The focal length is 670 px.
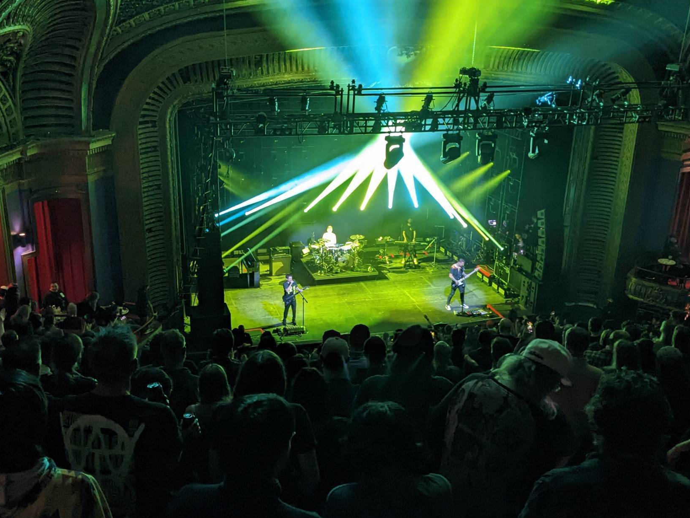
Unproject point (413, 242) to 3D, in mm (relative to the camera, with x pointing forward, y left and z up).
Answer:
(19131, -1965, 468)

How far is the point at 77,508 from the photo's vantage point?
90.8 inches

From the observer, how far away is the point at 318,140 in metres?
18.2

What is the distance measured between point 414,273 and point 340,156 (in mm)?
3884

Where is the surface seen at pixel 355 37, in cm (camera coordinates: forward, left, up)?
(1287, -20, 425)

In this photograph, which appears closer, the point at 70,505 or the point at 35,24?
the point at 70,505

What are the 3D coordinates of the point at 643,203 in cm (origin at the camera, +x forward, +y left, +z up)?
(1468, -661, 123)

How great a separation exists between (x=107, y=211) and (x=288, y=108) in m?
5.51

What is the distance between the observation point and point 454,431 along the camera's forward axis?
3068 mm

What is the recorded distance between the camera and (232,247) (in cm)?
1820

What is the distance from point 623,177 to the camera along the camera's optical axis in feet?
47.9

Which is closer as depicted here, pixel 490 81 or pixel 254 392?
pixel 254 392

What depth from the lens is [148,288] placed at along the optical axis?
13.4 meters

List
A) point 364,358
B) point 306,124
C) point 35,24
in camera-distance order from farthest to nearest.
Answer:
1. point 306,124
2. point 35,24
3. point 364,358

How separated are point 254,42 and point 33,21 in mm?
3826

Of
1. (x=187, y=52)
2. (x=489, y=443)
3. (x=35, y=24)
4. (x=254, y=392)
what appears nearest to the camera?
(x=489, y=443)

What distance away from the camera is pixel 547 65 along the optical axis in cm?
1445

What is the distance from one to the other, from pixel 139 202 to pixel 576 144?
9665 mm

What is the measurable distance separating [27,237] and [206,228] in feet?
10.4

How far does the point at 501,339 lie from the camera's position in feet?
19.0

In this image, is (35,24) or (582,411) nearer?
(582,411)

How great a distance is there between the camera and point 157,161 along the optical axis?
13.3 m

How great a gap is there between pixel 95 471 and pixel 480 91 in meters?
10.1
